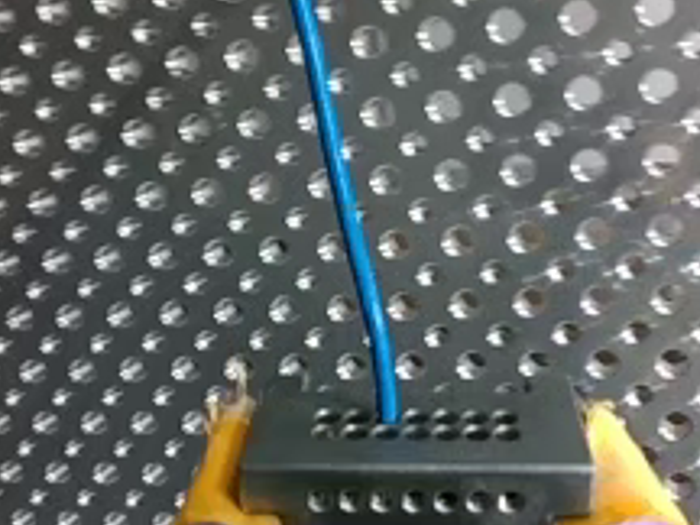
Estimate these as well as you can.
Give me the depth of point (478, 487).

Maybe 10.7 cm.

I need to know which of point (568, 140) and the black connector at (416, 465) is farther from the camera.

Point (568, 140) is farther.

Give the depth of point (529, 312) relative to the camera.

Around 29.3 cm.

Point (659, 231) closer than 70 cm to the lens?

Yes

